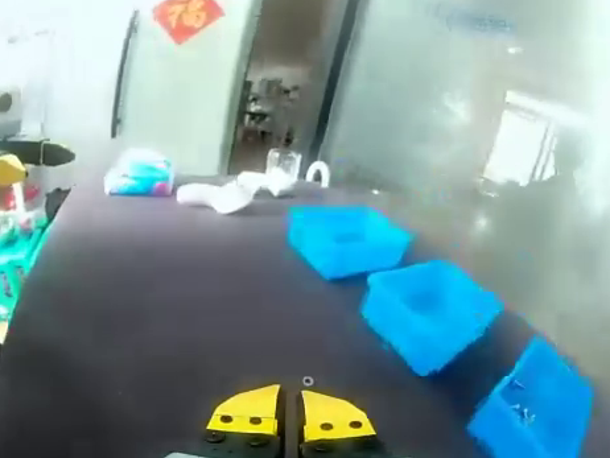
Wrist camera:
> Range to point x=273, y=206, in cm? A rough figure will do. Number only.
54
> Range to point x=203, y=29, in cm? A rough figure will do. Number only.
124
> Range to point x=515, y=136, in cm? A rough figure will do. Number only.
39
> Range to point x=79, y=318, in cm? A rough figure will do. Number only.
19
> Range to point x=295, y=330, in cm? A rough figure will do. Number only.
26
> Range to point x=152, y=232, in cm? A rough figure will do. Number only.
36
